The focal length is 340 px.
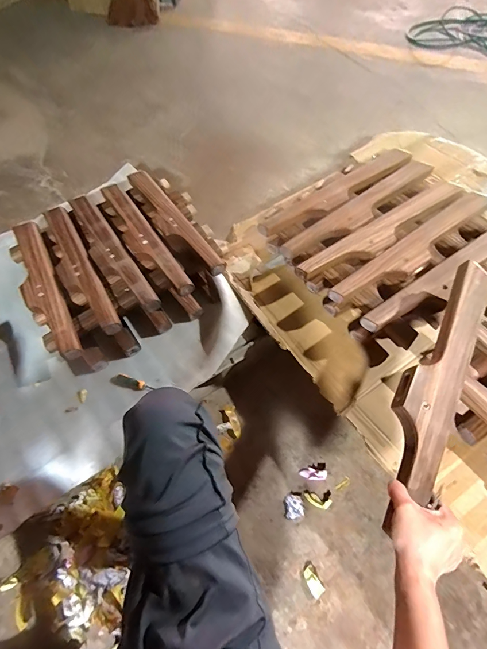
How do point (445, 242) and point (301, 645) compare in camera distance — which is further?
point (445, 242)

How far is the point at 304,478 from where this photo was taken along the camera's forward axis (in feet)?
2.807

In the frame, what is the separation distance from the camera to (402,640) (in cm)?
37.8

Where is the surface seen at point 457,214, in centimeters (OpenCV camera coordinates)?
(60.2, -30.9, 94.3)

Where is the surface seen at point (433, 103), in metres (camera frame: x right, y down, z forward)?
(1.046, -1.217, 1.853)

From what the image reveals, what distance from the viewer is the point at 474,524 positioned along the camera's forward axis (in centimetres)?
64.7

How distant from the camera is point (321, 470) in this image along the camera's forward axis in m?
0.865

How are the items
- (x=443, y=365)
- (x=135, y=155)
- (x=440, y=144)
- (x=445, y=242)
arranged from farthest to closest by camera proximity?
(x=135, y=155), (x=440, y=144), (x=445, y=242), (x=443, y=365)

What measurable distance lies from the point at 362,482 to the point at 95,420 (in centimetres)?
68.9

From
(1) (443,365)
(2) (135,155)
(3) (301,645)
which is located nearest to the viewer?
(1) (443,365)

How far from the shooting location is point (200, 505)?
0.421 meters

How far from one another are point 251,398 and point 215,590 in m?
0.660

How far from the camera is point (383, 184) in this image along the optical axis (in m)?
1.039

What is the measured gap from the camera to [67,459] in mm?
773

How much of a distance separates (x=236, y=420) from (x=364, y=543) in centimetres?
41.9

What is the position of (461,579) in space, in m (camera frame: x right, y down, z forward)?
(0.474, 0.555, 0.732)

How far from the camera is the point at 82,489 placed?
2.893 ft

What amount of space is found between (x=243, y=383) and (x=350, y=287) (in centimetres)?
45.1

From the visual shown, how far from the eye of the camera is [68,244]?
1.013 meters

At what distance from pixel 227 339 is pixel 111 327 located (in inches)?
11.29

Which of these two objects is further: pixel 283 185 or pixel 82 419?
pixel 283 185

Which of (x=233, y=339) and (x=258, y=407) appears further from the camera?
(x=258, y=407)

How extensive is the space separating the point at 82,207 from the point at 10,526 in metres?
0.884
